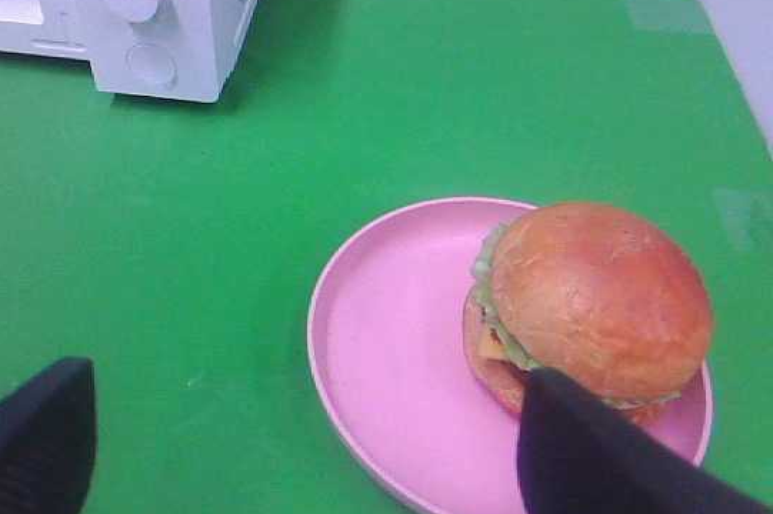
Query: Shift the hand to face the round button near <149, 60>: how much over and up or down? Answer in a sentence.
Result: That's 107 mm left and 3 mm up.
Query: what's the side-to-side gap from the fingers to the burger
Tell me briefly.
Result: About 119 mm right, I think.
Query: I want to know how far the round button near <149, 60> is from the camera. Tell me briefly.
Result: Looks like 495 mm.
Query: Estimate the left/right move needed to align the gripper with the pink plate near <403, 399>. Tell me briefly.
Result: Close to 51 mm right.
